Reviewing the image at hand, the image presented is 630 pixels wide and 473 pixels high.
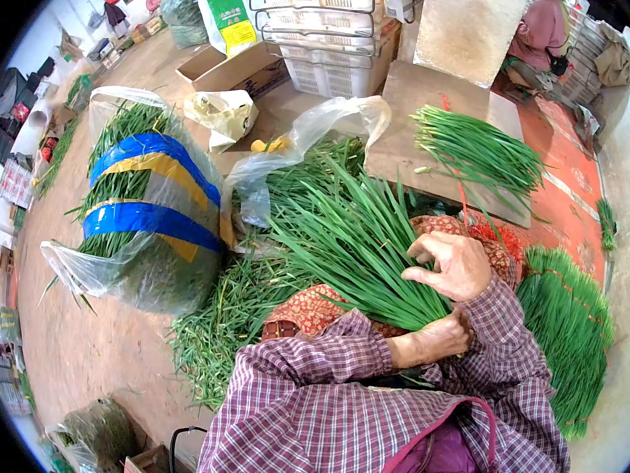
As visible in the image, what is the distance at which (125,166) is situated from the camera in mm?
390

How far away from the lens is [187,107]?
0.810 metres

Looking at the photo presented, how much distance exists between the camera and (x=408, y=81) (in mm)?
522

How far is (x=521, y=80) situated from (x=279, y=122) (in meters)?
1.383

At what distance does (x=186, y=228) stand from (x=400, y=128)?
560 millimetres

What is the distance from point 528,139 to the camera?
2.716ft

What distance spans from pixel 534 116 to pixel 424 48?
0.998 m

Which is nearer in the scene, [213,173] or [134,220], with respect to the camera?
[134,220]

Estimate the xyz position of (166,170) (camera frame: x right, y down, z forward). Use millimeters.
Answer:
(-337, -146, 456)

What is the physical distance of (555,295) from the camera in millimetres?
524

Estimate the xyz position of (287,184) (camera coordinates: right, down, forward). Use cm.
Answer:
(-8.0, -14.9, 68.3)

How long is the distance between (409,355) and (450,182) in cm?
35.7

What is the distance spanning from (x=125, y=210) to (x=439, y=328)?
2.029 ft

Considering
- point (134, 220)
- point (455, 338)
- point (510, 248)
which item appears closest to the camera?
point (455, 338)

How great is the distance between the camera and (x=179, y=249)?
0.504 meters

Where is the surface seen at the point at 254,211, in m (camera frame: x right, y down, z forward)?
(-0.177, -0.071, 0.687)

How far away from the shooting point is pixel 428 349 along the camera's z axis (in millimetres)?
309

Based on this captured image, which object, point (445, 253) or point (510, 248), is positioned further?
point (510, 248)

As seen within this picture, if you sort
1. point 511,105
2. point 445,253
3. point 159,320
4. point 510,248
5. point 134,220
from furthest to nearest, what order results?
point 159,320 → point 510,248 → point 511,105 → point 134,220 → point 445,253

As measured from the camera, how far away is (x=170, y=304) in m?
0.590

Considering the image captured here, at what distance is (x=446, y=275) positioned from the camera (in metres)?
0.257

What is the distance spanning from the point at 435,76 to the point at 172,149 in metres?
0.773
